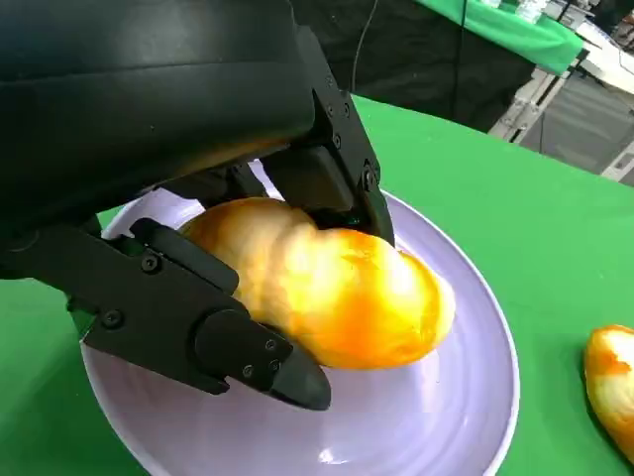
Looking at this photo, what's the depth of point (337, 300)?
roughly 11.9 centimeters
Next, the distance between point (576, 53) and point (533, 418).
roughly 87.3 centimeters
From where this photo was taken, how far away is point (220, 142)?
roughly 6.9 centimeters
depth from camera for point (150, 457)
roughly 11.4 centimeters
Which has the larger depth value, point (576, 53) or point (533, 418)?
point (576, 53)
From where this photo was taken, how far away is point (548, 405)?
roughly 20.6 centimeters
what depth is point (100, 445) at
roughly 13.3 centimeters
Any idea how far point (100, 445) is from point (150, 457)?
roughly 3.2 centimeters
